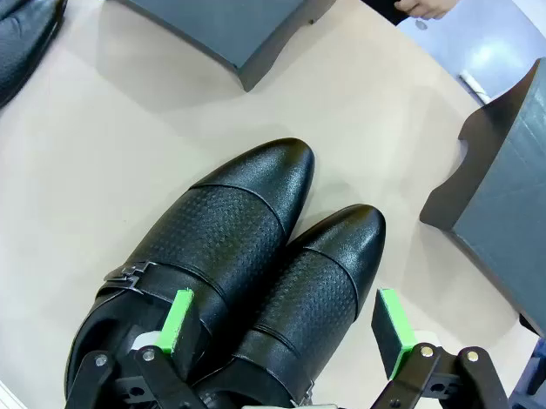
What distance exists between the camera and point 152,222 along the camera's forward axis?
0.25 meters

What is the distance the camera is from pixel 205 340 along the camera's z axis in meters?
0.17

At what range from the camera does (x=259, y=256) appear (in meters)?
0.21

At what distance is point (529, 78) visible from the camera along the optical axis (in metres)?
0.23

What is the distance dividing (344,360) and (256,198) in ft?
0.55

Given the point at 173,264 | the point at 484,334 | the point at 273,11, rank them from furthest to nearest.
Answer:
the point at 484,334 → the point at 273,11 → the point at 173,264

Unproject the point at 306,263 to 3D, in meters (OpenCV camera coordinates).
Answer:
(0.023, 0.041, 0.216)

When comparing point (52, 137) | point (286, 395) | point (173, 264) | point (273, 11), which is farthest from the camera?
point (52, 137)

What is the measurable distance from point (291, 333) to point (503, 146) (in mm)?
243

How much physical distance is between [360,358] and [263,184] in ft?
0.60

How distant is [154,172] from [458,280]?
317 millimetres

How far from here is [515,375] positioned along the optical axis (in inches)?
11.05

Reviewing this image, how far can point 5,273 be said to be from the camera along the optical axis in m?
0.22

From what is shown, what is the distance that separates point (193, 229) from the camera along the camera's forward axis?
0.20m

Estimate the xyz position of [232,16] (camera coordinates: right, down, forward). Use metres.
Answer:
(-0.033, -0.150, 0.219)

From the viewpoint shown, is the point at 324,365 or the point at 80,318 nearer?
the point at 324,365

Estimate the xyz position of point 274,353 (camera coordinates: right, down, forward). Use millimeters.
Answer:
(1, 85, 166)

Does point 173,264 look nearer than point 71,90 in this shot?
Yes

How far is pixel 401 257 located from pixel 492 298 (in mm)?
143

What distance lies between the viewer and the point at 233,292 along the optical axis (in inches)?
7.34

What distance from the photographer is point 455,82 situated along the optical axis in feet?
1.07

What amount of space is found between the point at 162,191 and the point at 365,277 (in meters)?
0.18

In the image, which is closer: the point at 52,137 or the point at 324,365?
the point at 324,365
